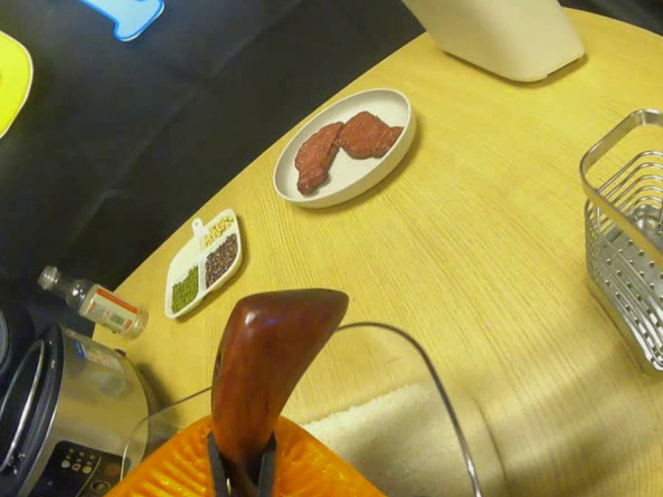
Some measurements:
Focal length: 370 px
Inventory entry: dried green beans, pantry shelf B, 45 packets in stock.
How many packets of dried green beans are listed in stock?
The entry lists 45 packets of dried green beans in stock.
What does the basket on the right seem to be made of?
Shiny metal
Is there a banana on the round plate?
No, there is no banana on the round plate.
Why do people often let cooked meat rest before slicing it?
Resting helps the meat keep more of its juices when it is cut.
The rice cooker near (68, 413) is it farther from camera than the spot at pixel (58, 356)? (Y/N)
N.
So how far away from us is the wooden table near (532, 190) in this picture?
10.5 in.
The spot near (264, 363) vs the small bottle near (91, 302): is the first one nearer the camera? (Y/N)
Y.
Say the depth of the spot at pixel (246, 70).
23.5 in.
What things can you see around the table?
I can see a plate of meat-like pieces, a divided dish of beans and grains, a bottle, a cooker and a metal basket.
